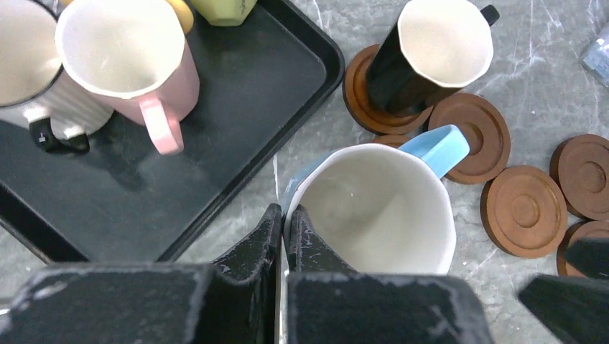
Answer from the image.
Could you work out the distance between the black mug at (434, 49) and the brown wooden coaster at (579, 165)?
approximately 0.29 m

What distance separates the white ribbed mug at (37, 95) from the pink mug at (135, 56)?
approximately 0.07 m

